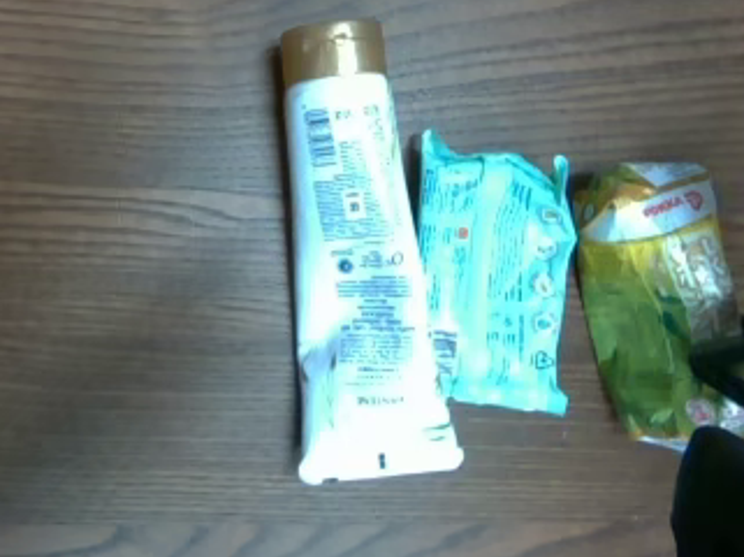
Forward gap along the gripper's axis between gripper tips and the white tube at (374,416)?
approx. 192 mm

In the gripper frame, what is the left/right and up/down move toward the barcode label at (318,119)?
23 mm right; 42 mm down

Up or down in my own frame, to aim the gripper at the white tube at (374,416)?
down

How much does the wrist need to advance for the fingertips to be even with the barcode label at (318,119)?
approx. 244 mm

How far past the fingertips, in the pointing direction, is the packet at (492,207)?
approx. 248 mm

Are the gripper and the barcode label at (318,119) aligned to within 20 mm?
no

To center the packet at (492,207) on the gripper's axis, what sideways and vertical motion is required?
107 mm right; 87 mm down

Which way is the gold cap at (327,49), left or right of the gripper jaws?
right

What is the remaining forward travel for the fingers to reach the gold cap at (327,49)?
approx. 258 mm

